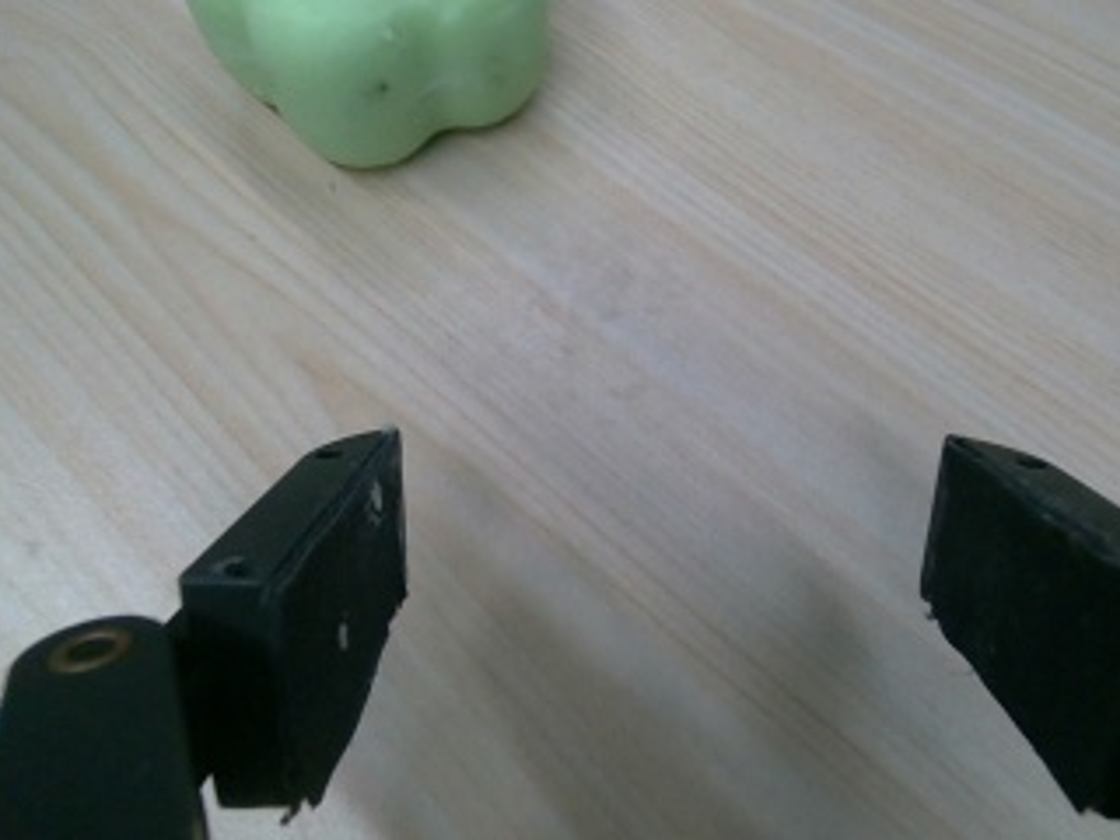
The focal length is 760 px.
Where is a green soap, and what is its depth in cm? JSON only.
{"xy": [376, 71], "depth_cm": 12.4}
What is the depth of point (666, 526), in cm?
12.4
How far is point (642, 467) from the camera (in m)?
0.127
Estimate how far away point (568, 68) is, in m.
0.161
